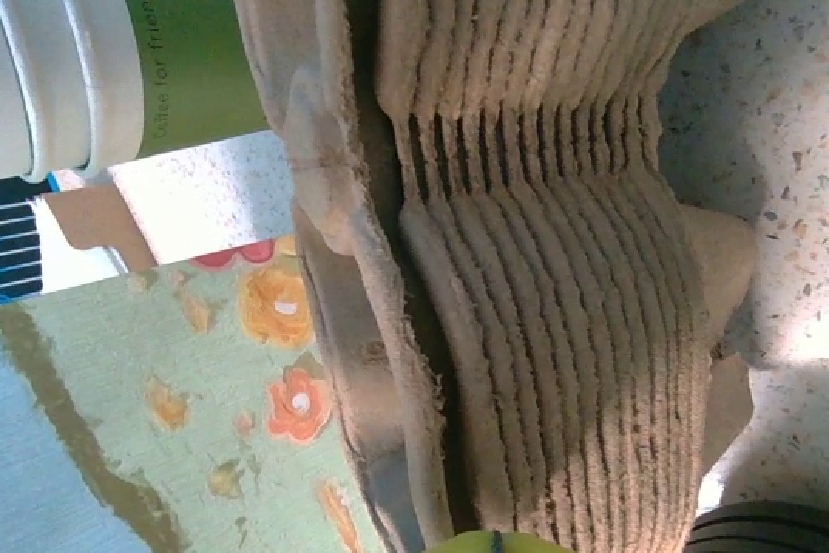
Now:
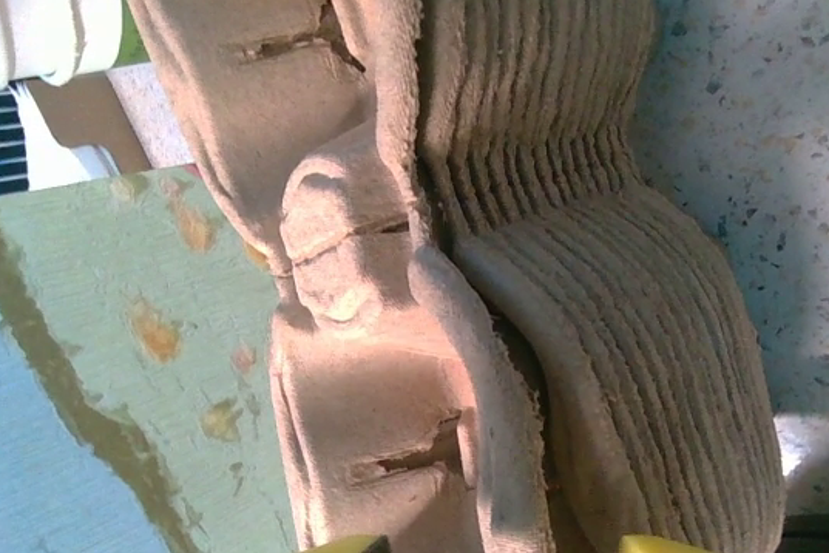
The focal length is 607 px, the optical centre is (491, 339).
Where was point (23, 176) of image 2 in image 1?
[38, 278]
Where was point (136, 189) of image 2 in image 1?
[148, 282]
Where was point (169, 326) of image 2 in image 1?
[177, 398]
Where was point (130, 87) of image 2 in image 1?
[137, 192]
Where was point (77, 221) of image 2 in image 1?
[99, 313]
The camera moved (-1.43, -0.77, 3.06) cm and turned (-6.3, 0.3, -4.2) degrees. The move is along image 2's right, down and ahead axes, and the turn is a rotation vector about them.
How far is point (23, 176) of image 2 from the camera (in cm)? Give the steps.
Match in image 1: (38, 278)
Lens distortion: small
Corrected for the turn = (38, 278) rotated by (6.3, -0.3, 4.2) degrees = (32, 175)
Parallax in x = 32 - 23 = 9 px, too small to triangulate
Estimated depth ≈ 69.3 cm
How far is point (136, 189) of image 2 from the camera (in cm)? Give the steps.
Match in image 1: (148, 282)
Lens distortion: small
Corrected for the turn = (148, 282) rotated by (6.3, -0.3, 4.2) degrees = (145, 188)
Parallax in x = 145 - 136 = 9 px, too small to triangulate
Estimated depth ≈ 21.1 cm
